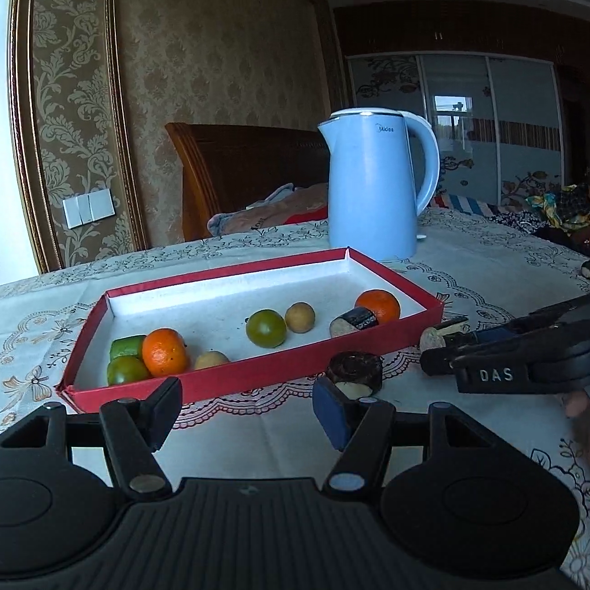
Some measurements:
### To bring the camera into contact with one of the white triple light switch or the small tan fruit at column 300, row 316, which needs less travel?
the small tan fruit

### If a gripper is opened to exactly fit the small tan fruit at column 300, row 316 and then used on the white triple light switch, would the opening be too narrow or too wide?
too narrow

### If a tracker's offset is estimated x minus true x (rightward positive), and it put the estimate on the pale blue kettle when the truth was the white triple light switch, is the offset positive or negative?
positive

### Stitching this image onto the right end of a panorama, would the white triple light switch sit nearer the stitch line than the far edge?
yes

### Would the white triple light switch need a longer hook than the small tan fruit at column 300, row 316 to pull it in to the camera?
yes

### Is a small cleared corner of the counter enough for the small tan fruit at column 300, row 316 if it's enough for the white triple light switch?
yes

